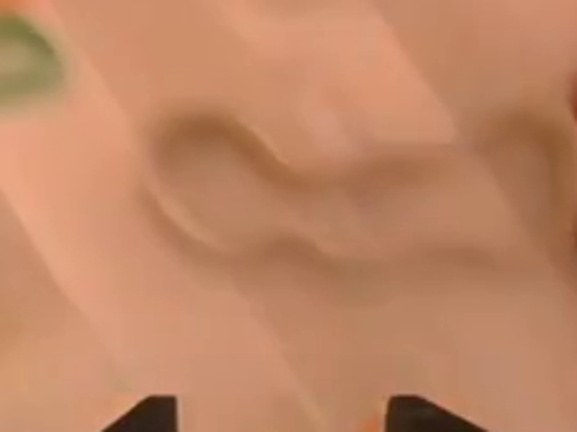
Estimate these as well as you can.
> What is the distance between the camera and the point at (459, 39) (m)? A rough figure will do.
Depth: 0.29 m.
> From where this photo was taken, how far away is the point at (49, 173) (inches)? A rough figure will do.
The depth is 10 in.
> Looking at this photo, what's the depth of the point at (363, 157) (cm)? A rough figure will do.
Depth: 27 cm.
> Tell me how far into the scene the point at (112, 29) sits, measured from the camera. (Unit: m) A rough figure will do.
I'd estimate 0.26 m.
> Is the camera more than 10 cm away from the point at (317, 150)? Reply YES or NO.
YES
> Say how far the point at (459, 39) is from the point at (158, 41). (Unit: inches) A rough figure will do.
Roughly 4 in in a straight line.
